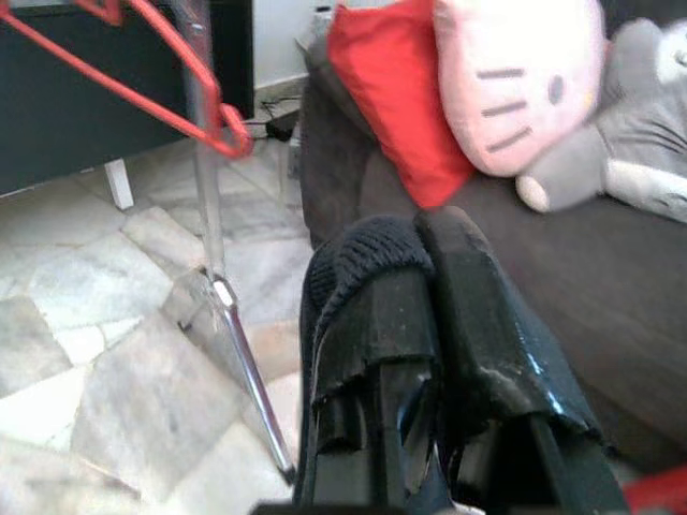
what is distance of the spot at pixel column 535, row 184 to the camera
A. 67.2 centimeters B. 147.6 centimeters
A
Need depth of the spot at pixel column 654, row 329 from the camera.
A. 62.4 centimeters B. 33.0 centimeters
A
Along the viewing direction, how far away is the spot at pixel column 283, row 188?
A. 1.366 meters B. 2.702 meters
A
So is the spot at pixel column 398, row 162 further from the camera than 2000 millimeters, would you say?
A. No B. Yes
A
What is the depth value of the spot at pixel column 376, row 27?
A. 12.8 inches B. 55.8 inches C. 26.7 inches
C
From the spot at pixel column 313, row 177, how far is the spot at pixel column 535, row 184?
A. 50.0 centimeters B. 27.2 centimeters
A
